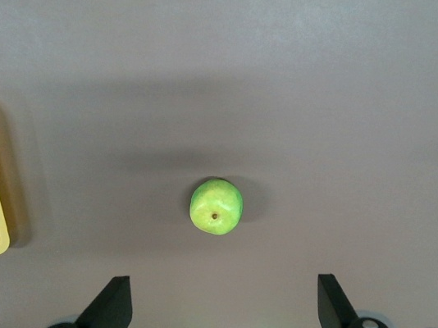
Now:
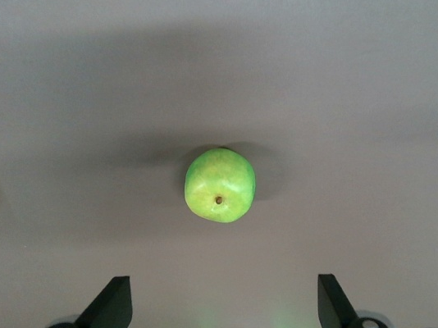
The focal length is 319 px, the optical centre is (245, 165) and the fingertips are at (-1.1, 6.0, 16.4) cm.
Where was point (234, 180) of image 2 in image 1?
[226, 201]
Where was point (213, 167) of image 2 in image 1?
[212, 191]
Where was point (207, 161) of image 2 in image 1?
[208, 187]
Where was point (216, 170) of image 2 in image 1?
[213, 194]
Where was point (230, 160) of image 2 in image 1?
[224, 187]
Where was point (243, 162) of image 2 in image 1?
[233, 189]
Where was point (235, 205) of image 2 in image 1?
[226, 220]
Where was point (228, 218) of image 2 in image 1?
[221, 231]
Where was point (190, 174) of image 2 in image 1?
[195, 196]
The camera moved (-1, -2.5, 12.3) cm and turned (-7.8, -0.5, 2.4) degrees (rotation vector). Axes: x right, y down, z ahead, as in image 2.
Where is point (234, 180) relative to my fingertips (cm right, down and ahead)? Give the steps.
In image 1: (226, 201)
Lens distortion: small
Corrected for the turn = (226, 201) rotated by (7.8, 0.5, -2.4) degrees = (230, 158)
Parallax in y = 158 - 180 = -22 px
Pixels from centre = 158 - 165 = -7 px
Depth = (focal length × move down - pixels from centre × move ahead) / parallax = (319 × (-2.5) - (-7) × 12.3) / (-22) = (-797.5 - (-86.1)) / (-22) = -711.4 / (-22) = 32.3 cm
Right of the camera = (x - centre x) × depth / focal length = (234 - 245) × 32.3 / 319 = -1.1 cm
Down from the camera = (y - centre y) × depth / focal length = (180 - 165) × 32.3 / 319 = 1.5 cm
From the fingertips = (right, down, depth) - fingertips = (-1.1, 1.5, 32.3) - (-1.1, 6.0, 16.4) = (0.0, -4.5, 15.9) cm
Between the fingers? no
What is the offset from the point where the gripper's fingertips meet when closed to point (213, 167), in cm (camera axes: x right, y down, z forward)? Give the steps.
In image 1: (212, 191)
Lens distortion: small
Corrected for the turn = (212, 191) rotated by (7.8, 0.5, -2.4) degrees = (215, 149)
Parallax in y = 149 - 167 = -18 px
Pixels from centre = 149 - 165 = -16 px
Depth = (focal length × move down - pixels from centre × move ahead) / parallax = (319 × (-2.5) - (-16) × 12.3) / (-18) = (-797.5 - (-196.8)) / (-18) = -600.7 / (-18) = 33.4 cm
Right of the camera = (x - centre x) × depth / focal length = (213 - 245) × 33.4 / 319 = -3.4 cm
Down from the camera = (y - centre y) × depth / focal length = (167 - 165) × 33.4 / 319 = 0.2 cm
From the fingertips = (right, down, depth) - fingertips = (-3.4, 0.2, 33.4) - (-1.1, 6.0, 16.4) = (-2.3, -5.8, 17.0) cm
Between the fingers? no
